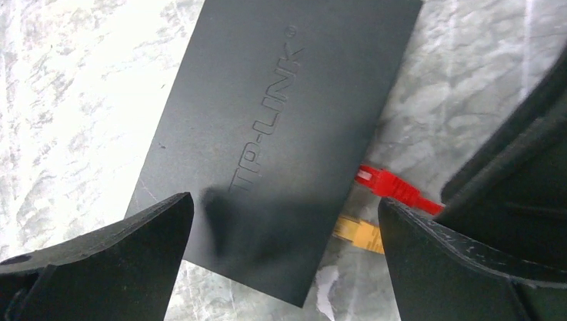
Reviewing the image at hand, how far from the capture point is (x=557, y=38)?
6.66 inches

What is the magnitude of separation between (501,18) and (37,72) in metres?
0.264

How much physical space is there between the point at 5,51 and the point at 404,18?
22.5cm

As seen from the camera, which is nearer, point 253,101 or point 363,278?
point 253,101

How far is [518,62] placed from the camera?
171 mm

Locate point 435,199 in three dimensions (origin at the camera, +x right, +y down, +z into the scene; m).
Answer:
(0.083, 0.021, 0.177)

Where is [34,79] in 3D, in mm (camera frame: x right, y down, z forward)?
(-146, -47, 200)

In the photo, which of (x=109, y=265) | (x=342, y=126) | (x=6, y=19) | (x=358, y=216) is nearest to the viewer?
(x=109, y=265)

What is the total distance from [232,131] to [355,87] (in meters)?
0.062

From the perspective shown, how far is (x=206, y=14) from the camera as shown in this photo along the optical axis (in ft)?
0.533

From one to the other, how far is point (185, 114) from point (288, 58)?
57 millimetres

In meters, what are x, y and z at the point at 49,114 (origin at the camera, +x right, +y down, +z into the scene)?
(-0.137, -0.027, 0.199)

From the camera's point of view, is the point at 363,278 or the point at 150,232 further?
the point at 363,278

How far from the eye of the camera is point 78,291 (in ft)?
0.249

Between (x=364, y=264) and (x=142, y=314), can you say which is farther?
(x=364, y=264)

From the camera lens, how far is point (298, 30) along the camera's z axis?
0.158m

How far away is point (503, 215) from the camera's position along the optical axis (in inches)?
4.08

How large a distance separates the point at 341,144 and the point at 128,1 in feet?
0.485

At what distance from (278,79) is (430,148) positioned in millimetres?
90

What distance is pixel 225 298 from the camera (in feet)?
0.622

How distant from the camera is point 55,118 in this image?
0.199 meters

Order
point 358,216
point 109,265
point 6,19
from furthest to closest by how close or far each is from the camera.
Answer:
point 6,19
point 358,216
point 109,265

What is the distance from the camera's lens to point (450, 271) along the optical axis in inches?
3.12
